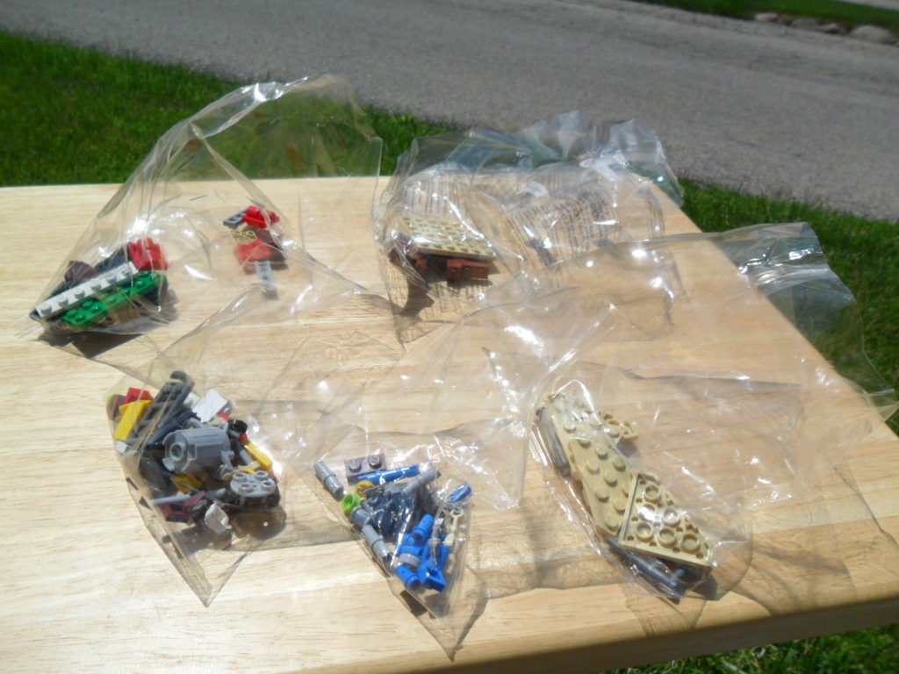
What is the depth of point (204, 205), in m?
0.30
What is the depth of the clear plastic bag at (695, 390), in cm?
27.9
